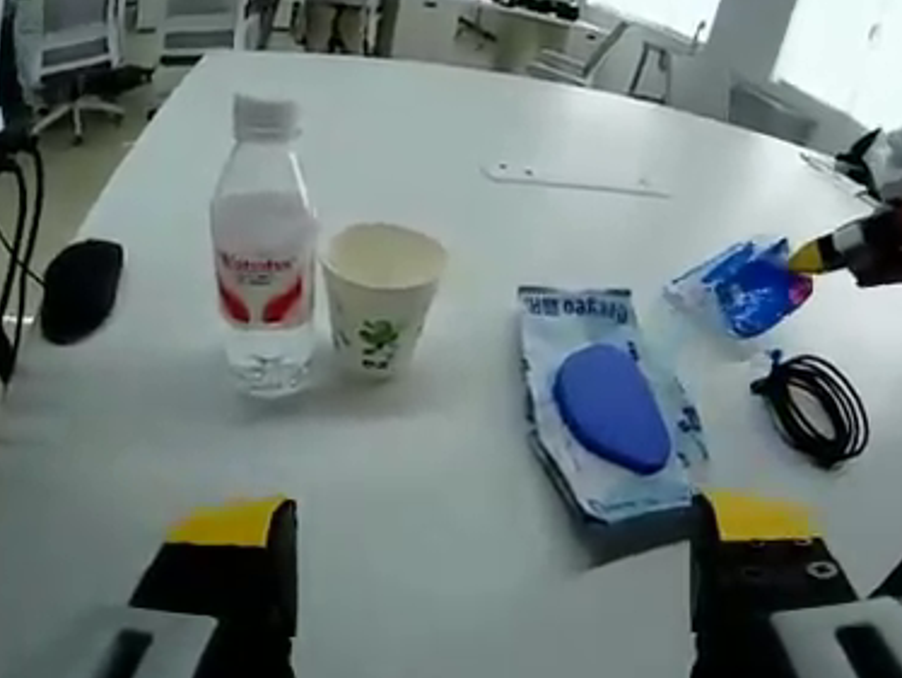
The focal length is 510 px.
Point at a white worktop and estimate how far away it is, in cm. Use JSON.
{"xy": [505, 256], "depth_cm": 47.4}
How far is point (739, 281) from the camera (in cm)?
45.3
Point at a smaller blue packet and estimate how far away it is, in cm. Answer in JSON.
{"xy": [741, 288], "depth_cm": 45.0}
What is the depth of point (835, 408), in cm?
38.0
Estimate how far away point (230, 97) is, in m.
0.666
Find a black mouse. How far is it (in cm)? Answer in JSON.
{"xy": [80, 288], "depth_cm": 26.8}
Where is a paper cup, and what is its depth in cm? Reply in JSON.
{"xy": [382, 297], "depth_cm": 26.7}
